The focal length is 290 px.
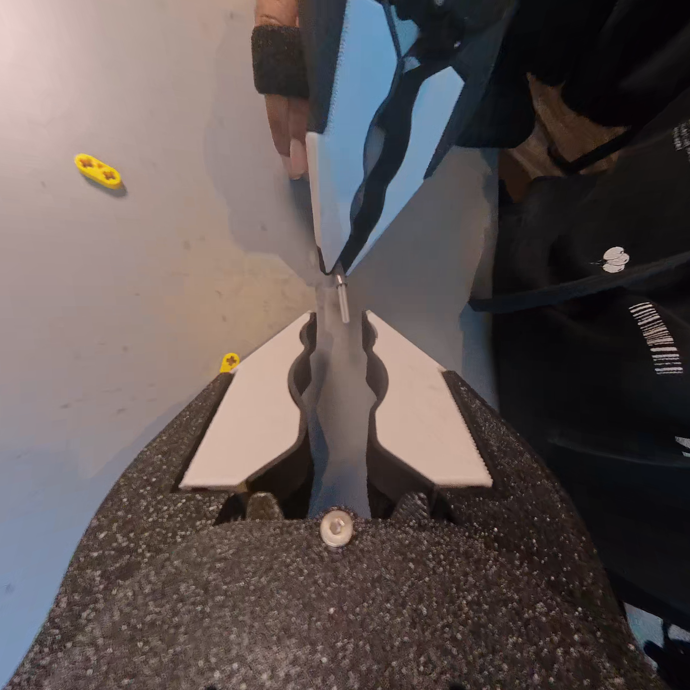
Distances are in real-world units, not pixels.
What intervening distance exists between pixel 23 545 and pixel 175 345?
0.281 ft

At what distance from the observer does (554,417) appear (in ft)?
0.632

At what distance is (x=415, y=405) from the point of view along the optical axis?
83 mm

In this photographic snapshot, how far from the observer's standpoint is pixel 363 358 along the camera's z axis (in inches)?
7.34

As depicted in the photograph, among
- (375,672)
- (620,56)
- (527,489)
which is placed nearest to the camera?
(375,672)

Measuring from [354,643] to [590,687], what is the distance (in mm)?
30

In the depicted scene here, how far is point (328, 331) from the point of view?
17.6cm

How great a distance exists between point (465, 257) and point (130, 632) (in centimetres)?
27.7

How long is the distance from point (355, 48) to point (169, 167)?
9.8cm

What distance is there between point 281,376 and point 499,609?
0.238 feet

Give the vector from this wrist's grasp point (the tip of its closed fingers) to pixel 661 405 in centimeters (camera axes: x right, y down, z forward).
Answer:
(16.9, 4.7, 0.2)

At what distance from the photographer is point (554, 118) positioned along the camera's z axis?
2.042 meters

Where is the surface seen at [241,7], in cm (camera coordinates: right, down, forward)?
(-6.0, -19.7, 16.9)

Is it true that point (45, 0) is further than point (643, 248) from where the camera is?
No

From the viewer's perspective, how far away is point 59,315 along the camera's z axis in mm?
115

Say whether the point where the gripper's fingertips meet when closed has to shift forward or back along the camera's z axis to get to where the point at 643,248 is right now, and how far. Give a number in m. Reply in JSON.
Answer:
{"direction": "forward", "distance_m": 0.024}

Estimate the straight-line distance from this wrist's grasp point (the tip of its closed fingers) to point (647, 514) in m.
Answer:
0.205

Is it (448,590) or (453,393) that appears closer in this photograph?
(448,590)

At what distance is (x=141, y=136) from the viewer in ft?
0.447

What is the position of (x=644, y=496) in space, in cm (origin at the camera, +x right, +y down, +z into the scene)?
(17.1, 8.6, 16.5)

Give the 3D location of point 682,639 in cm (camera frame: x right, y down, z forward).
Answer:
(110.4, 96.2, 94.6)

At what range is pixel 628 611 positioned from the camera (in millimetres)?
739

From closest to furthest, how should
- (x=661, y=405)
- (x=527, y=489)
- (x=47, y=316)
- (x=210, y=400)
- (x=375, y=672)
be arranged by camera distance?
1. (x=375, y=672)
2. (x=527, y=489)
3. (x=210, y=400)
4. (x=47, y=316)
5. (x=661, y=405)

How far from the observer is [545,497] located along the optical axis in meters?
0.061

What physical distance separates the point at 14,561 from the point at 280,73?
21.0 cm

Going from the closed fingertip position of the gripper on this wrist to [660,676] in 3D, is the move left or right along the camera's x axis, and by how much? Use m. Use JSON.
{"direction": "right", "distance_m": 0.983}

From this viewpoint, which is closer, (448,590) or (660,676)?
(448,590)
